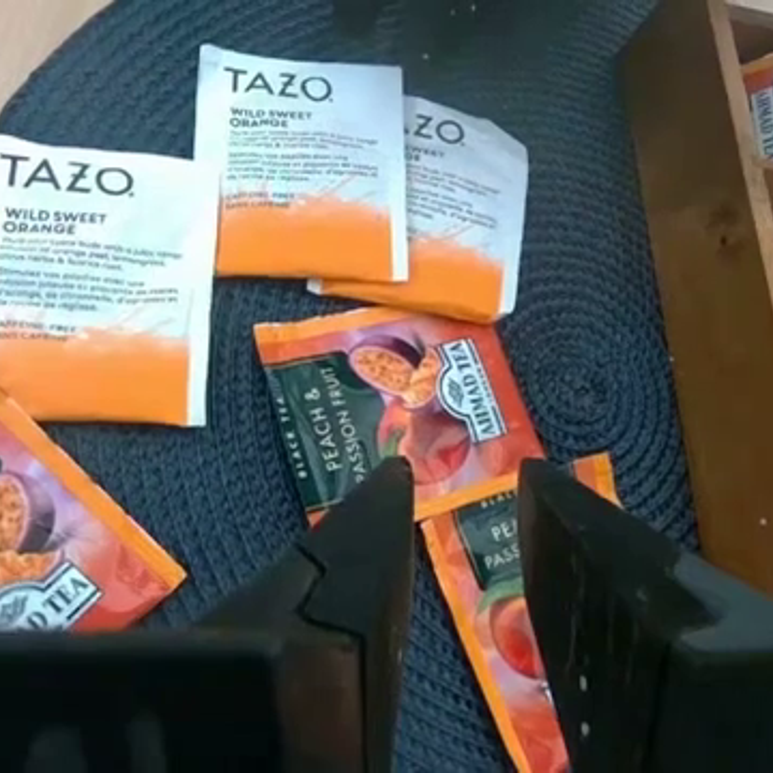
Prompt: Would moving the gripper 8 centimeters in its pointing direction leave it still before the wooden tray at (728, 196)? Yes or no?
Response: yes

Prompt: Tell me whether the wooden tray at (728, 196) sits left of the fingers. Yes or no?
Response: no

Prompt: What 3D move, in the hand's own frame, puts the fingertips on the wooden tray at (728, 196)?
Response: 9.6 centimeters to the right, 3.3 centimeters up, 13.7 centimeters forward

